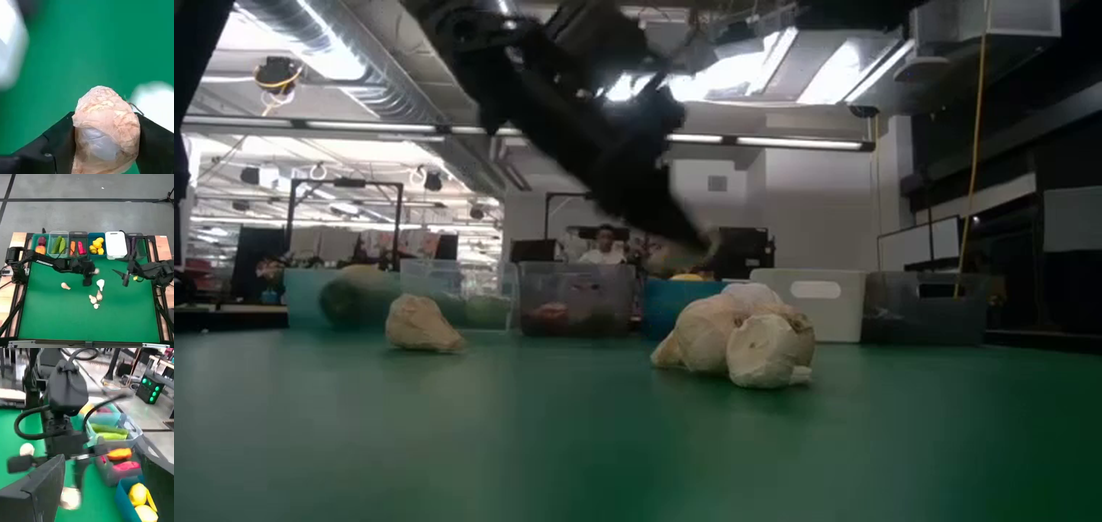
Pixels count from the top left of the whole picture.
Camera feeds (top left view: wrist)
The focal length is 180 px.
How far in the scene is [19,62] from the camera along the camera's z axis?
264 millimetres

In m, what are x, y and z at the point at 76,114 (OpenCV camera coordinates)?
(-0.005, 0.014, 0.093)

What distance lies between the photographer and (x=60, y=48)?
268mm

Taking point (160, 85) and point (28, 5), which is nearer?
point (160, 85)

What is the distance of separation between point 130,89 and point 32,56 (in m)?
0.150

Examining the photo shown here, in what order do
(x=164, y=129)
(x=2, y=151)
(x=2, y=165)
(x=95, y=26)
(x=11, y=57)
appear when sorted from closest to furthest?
(x=2, y=165)
(x=164, y=129)
(x=2, y=151)
(x=11, y=57)
(x=95, y=26)

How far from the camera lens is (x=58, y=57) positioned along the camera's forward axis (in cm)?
25.9

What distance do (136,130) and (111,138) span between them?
0.042 feet

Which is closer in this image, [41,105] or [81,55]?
[41,105]

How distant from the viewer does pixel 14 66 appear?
25.4 centimetres

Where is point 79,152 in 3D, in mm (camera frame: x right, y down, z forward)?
(-4, 32, 89)

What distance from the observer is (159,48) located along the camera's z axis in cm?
24.5

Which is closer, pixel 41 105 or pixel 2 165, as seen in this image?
pixel 2 165

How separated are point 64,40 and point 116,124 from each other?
0.216m

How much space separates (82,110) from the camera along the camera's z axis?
0.092m

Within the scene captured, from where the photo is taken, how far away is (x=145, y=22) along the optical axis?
10.82 inches

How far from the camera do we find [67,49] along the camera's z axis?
265 mm

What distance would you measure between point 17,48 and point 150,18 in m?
0.204

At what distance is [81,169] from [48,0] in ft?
1.075

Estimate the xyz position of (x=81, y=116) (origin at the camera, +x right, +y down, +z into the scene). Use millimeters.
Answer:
(-3, 15, 90)

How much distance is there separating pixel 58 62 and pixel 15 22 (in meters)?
0.082

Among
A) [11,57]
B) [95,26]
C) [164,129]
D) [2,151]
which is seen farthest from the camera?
[95,26]

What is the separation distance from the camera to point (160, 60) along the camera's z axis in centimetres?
23.3
